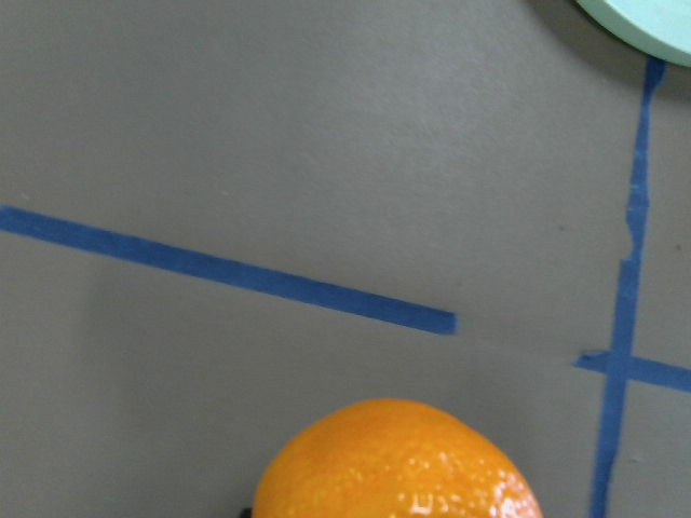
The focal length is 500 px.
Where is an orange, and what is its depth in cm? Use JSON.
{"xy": [382, 458], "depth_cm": 14.0}
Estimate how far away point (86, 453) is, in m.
0.184
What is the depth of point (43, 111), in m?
0.200
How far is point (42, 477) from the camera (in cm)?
18.1
